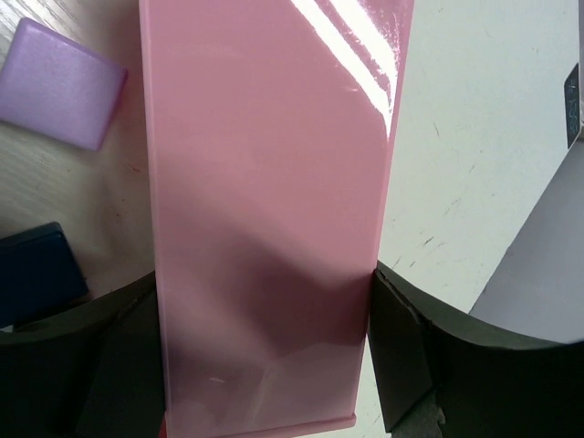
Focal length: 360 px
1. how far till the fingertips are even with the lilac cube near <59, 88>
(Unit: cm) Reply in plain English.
Depth-wise, along the approach, the lilac cube near <59, 88> lies in front of the fingers by 1.6 centimeters.
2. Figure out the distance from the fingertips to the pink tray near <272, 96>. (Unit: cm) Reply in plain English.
The Euclidean distance from the gripper fingertips to the pink tray near <272, 96> is 7.5 centimeters.
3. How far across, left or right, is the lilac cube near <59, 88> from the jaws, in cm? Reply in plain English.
The left-right offset of the lilac cube near <59, 88> with respect to the end effector is 6.3 centimeters left.
